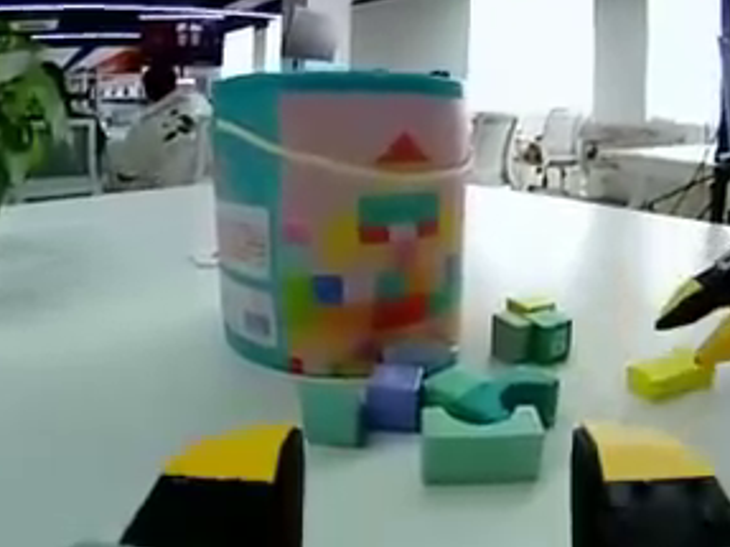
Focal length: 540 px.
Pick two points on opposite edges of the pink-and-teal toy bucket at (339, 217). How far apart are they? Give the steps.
Physical span ≈ 17.3 cm
Edge pixels: (217, 222), (464, 222)
Apparent span = 464 − 217 = 247 px
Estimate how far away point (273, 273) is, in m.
0.34
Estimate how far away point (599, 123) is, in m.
4.59
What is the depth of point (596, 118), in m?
4.82
